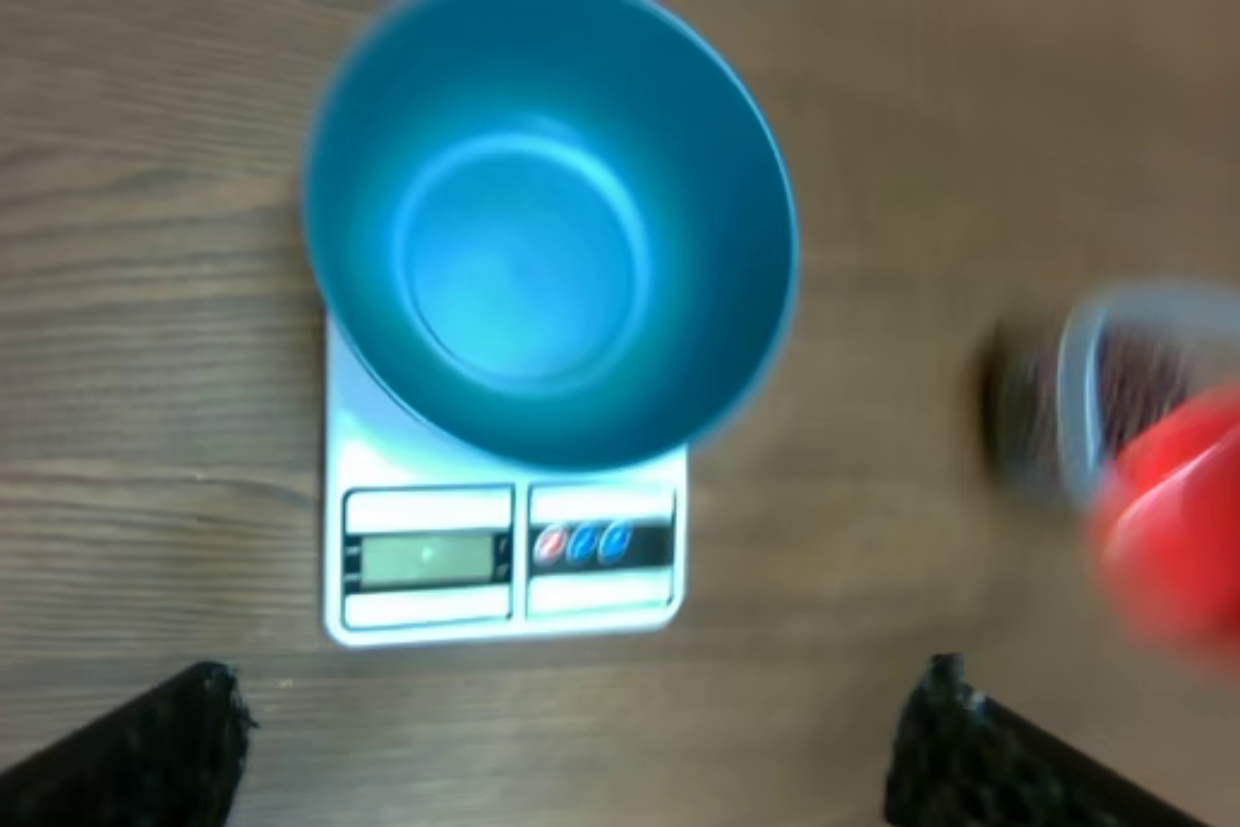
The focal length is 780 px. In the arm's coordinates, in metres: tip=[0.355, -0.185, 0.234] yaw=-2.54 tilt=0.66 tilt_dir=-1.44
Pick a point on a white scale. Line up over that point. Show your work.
White scale: at (480, 550)
Going straight down, the gripper lands at: (388, 584)
Offset right in the image ≈ 0.036 m
Offset up in the image ≈ 0.013 m
Image right, in the arm's axes = (cos(yaw), sin(yaw)) = (cos(-2.54), sin(-2.54)) = (-0.824, -0.566)
Image up, in the arm's axes = (-sin(yaw), cos(yaw)) = (0.566, -0.824)
Move = offset right * image right + offset up * image up = 0.036 * (-0.824, -0.566) + 0.013 * (0.566, -0.824) = (-0.022, -0.031) m
Goal = tip + move = (0.355, -0.185) + (-0.022, -0.031) = (0.333, -0.216) m
Length of the move = sqrt((-0.022)^2 + (-0.031)^2) = 0.038 m
Lined up already (within 0.02 m)? 0.038 >= 0.02, so no
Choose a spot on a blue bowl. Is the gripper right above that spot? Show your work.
Blue bowl: at (550, 231)
Going straight down, the gripper lands at: (388, 584)
Offset right in the image ≈ 0.056 m
Offset up in the image ≈ 0.141 m
Image right, in the arm's axes = (cos(yaw), sin(yaw)) = (cos(-2.54), sin(-2.54)) = (-0.824, -0.566)
Image up, in the arm's axes = (-sin(yaw), cos(yaw)) = (0.566, -0.824)
Move = offset right * image right + offset up * image up = 0.056 * (-0.824, -0.566) + 0.141 * (0.566, -0.824) = (0.034, -0.148) m
Goal = tip + move = (0.355, -0.185) + (0.034, -0.148) = (0.389, -0.333) m
Length of the move = sqrt(0.034^2 + (-0.148)^2) = 0.152 m
Lined up (within 0.02 m)? 0.152 >= 0.02, so no
